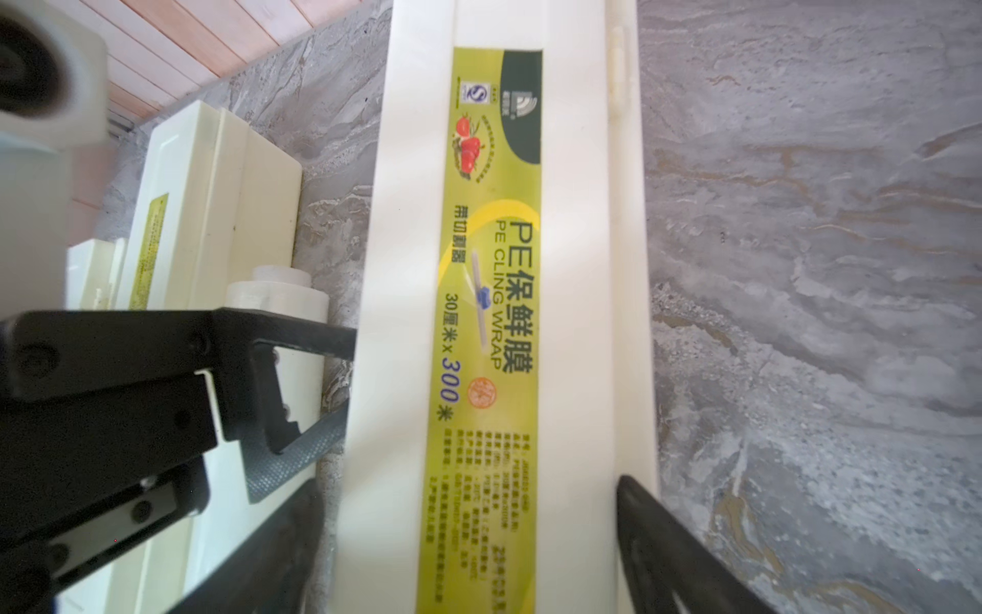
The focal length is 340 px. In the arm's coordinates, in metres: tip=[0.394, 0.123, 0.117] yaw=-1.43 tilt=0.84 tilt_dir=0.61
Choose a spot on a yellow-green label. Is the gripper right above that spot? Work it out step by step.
Yellow-green label: pixel (482, 438)
Where the gripper would land: (473, 498)
Error right in the image ≈ 0.003 m
Error up in the image ≈ 0.016 m
Image right, in the arm's axes = (cos(yaw), sin(yaw)) = (cos(-1.43), sin(-1.43)) = (0.140, -0.990)
Image up, in the arm's axes = (-sin(yaw), cos(yaw)) = (0.990, 0.140)
Move = error right * image right + error up * image up = 0.003 * (0.140, -0.990) + 0.016 * (0.990, 0.140) = (0.016, -0.001) m
New position = tip + move = (0.394, 0.123) + (0.016, -0.001) = (0.410, 0.122) m
Length of the move = sqrt(0.016^2 + (-0.001)^2) = 0.016 m
Lined up (within 0.02 m)? 0.016 < 0.02, so yes
